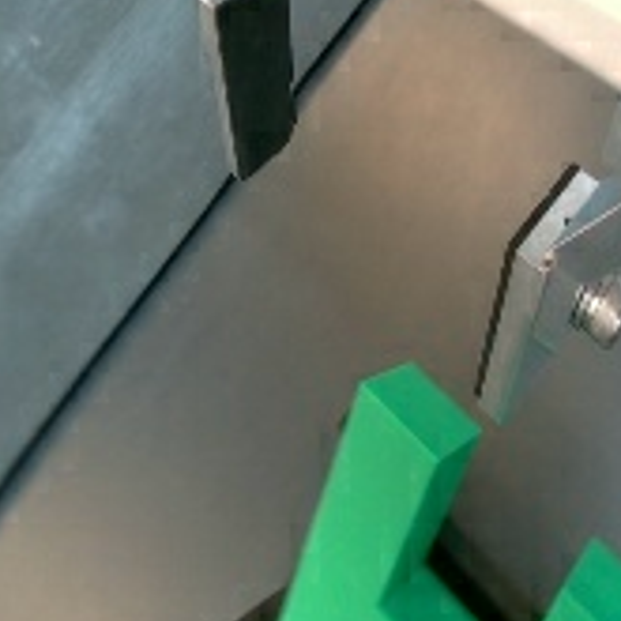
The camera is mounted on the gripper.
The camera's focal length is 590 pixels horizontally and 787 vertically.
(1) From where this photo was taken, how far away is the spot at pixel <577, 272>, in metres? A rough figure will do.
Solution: 0.10 m
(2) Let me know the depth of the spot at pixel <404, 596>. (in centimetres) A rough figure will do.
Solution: 19 cm
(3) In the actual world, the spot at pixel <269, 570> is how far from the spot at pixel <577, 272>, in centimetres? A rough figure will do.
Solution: 20 cm
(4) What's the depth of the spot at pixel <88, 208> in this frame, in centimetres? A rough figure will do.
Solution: 32 cm
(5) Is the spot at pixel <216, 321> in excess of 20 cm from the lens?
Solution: yes
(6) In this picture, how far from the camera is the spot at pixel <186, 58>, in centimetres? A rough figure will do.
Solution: 33 cm
